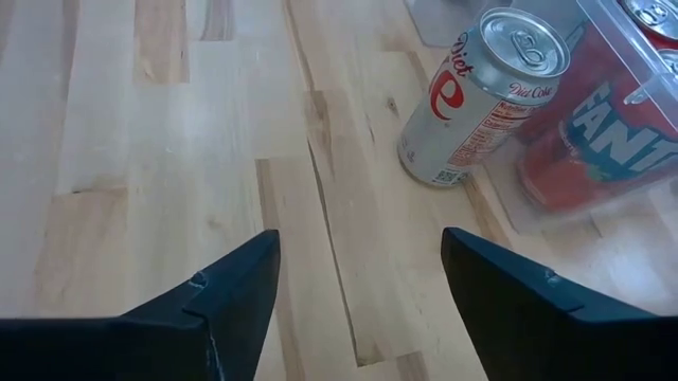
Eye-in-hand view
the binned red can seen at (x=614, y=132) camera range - 21.3 cm
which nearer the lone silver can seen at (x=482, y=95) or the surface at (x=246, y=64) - the lone silver can seen at (x=482, y=95)
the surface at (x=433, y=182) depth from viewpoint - 27.4 cm
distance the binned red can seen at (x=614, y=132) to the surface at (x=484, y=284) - 19.4 cm
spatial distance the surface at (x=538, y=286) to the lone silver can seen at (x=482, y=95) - 15.0 cm
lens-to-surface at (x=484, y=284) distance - 8.8 cm
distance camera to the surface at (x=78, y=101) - 26.0 cm
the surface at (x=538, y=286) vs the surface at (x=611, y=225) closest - the surface at (x=538, y=286)
